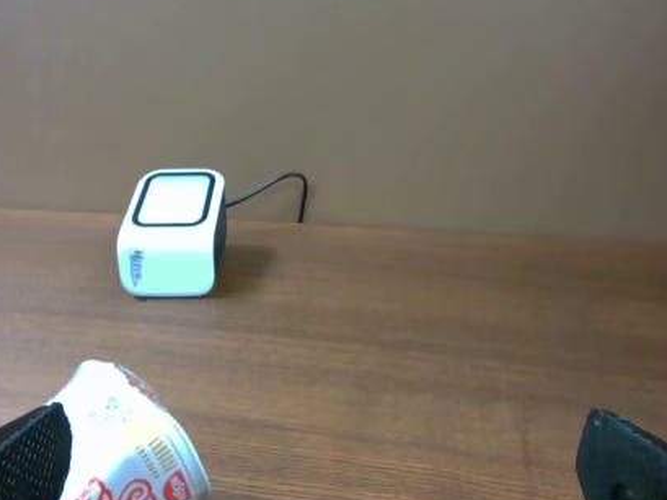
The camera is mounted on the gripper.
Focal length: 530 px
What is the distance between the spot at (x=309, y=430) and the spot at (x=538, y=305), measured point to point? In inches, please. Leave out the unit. 9.9
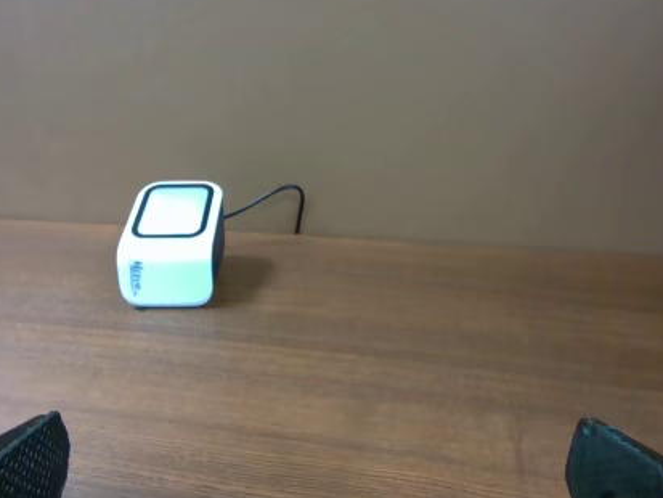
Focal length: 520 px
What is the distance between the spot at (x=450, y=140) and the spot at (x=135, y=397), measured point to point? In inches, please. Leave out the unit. 16.0
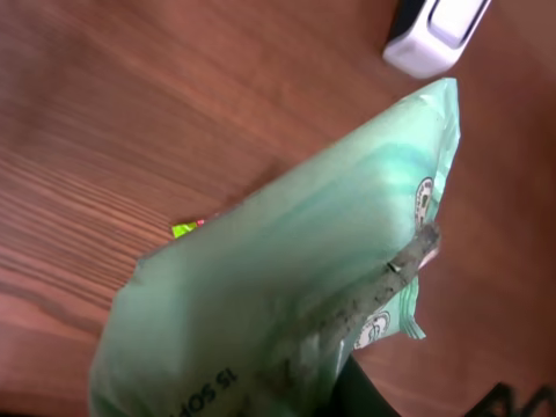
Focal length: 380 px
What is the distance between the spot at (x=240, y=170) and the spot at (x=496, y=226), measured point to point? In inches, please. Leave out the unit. 19.6
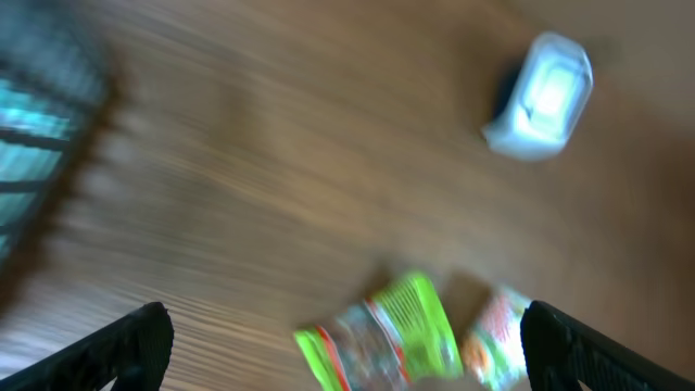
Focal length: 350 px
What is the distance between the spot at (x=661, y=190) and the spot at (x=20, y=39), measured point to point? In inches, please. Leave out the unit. 35.2
